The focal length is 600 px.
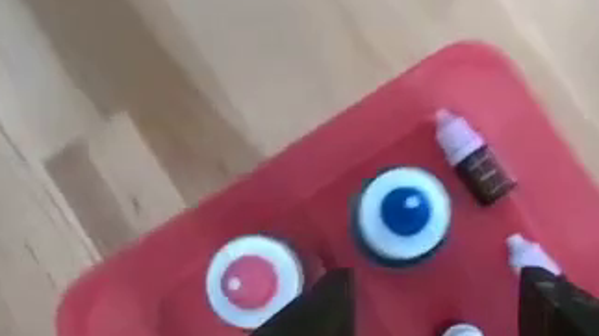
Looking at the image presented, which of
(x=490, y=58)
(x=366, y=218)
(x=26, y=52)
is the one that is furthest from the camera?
(x=26, y=52)

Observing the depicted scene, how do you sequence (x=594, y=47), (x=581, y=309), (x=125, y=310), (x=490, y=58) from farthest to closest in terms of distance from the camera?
(x=594, y=47) → (x=125, y=310) → (x=490, y=58) → (x=581, y=309)

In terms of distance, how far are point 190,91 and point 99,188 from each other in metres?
0.060

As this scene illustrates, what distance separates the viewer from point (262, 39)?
295 millimetres

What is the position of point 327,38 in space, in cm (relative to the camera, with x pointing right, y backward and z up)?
(1.4, -29.3, 6.2)

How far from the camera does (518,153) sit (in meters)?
0.264

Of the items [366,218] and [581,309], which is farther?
[366,218]

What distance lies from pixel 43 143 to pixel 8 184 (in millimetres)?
24

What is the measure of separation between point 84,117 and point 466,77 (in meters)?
0.176

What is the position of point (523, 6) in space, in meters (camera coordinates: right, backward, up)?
(0.110, -0.286, 0.080)

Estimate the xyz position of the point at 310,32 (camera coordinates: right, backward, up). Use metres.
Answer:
(0.006, -0.294, 0.065)

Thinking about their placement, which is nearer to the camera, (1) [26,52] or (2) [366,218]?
(2) [366,218]

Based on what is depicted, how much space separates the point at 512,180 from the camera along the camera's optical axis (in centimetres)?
25.7

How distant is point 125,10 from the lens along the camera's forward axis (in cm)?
30.4

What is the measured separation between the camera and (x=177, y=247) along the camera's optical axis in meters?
0.251

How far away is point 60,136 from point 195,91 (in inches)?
2.56

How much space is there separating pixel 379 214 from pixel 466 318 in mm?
112

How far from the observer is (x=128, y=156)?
0.292 metres

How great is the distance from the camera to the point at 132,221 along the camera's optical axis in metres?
0.286

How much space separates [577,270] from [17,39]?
0.930 feet

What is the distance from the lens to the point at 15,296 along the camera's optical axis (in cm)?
28.6

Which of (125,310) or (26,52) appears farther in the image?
(26,52)

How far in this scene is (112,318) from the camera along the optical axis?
9.60 inches
